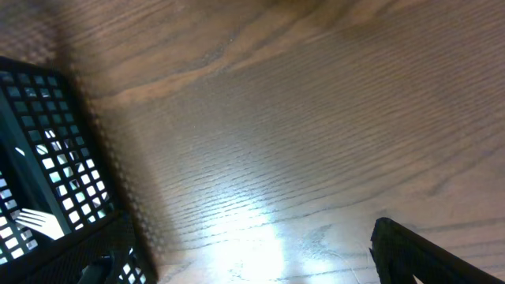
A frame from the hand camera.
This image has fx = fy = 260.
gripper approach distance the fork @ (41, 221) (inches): 5.5
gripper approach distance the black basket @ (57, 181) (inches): 4.0
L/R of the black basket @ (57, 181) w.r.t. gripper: left
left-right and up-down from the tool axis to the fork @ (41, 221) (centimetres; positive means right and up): (-22.6, -12.1)
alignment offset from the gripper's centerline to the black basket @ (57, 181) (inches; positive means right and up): (-6.2, -1.8)
